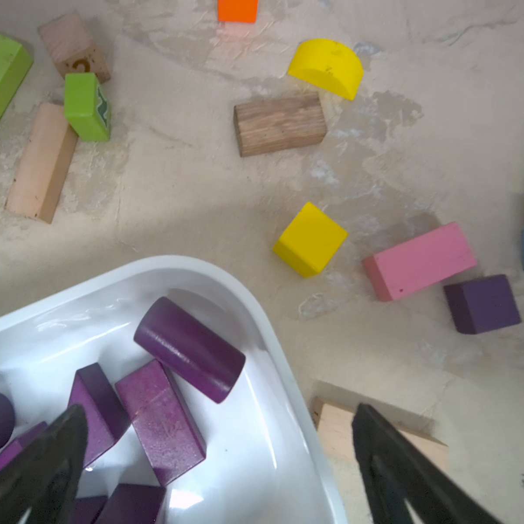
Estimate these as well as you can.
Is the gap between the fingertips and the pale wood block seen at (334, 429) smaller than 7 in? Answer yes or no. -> yes
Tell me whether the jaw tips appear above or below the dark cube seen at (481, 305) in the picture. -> below
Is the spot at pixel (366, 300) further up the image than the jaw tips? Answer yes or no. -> yes
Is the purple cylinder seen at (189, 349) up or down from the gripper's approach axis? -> down
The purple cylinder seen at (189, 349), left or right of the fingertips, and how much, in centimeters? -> left 1.9
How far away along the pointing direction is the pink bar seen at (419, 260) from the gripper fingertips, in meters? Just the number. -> 0.107
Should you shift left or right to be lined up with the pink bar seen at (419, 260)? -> right
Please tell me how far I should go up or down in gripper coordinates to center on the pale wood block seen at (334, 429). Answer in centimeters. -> down 7.2
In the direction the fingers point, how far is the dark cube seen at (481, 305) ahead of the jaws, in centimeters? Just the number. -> 9.2
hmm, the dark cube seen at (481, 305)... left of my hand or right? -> right
